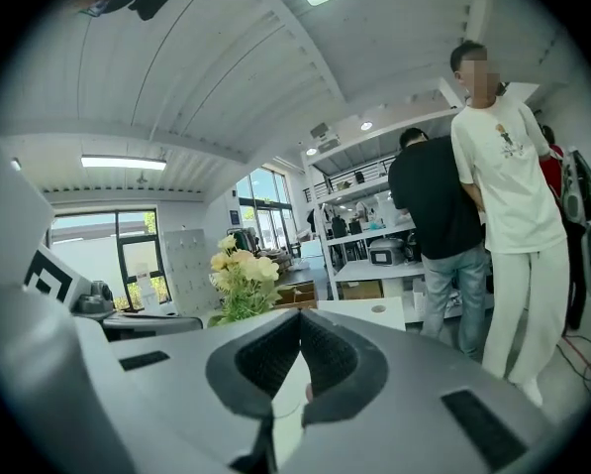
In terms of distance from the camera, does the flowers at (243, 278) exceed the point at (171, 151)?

No.

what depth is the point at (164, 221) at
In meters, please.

2.680 meters.

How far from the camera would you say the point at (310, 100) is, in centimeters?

155.1 centimeters.

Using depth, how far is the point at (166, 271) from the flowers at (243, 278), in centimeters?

362.4 centimeters.

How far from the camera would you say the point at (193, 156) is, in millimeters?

2040 millimeters.

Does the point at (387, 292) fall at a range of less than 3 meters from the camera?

Yes.

